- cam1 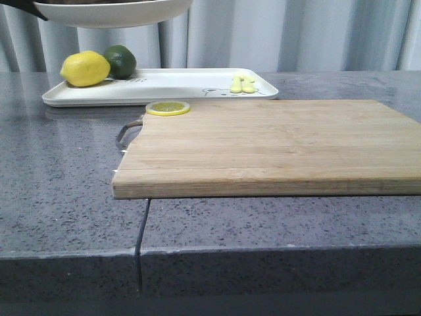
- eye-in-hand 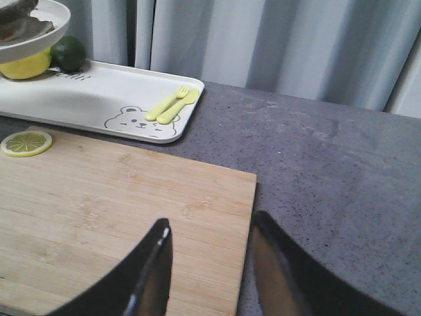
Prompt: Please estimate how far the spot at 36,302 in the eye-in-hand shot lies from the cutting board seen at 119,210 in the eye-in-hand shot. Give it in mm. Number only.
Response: 112

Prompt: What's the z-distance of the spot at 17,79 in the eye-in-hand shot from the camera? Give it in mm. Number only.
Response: 599

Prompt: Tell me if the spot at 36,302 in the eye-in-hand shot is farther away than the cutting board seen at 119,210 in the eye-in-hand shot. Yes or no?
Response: no

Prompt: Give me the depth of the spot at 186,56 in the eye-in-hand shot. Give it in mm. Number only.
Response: 743

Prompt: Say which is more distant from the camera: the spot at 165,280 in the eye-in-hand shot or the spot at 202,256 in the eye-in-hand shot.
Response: spot at 202,256 in the eye-in-hand shot

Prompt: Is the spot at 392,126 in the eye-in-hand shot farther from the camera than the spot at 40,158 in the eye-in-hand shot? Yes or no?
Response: yes

